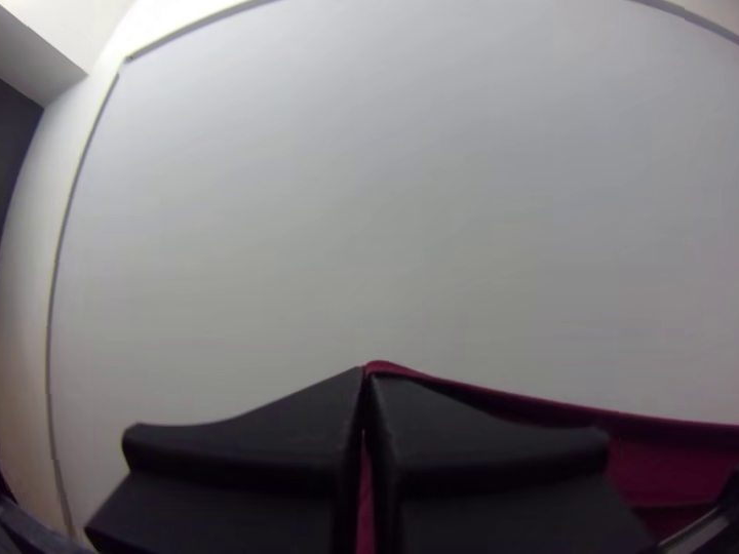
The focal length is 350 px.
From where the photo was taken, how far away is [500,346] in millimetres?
319

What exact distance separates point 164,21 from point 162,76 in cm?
22.1

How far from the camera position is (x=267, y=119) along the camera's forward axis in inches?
15.99

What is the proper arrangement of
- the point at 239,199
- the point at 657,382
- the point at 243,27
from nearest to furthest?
the point at 657,382
the point at 239,199
the point at 243,27

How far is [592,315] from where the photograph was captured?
0.987 ft

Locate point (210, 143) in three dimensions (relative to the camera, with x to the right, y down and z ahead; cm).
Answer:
(-21.6, -18.4, 42.6)

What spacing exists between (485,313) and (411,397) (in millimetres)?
275

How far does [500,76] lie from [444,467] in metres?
0.42

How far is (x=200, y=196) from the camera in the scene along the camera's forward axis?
0.42 metres

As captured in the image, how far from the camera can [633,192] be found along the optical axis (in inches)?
11.77

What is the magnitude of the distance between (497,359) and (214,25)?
0.69 meters

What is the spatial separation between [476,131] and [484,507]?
0.37 meters

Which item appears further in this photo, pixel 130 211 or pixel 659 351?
pixel 130 211

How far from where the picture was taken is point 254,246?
1.286ft

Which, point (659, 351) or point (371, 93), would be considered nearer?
point (659, 351)

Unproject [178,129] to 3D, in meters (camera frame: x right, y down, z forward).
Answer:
(-0.290, -0.226, 0.449)

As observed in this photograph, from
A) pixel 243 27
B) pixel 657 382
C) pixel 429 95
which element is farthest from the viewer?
pixel 243 27

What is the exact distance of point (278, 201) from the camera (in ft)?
1.28

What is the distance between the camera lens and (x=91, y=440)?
431mm

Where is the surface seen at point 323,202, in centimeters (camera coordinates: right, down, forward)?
(-4.9, -8.1, 37.6)

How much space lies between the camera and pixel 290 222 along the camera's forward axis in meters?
0.38

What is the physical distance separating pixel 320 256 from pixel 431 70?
0.26m
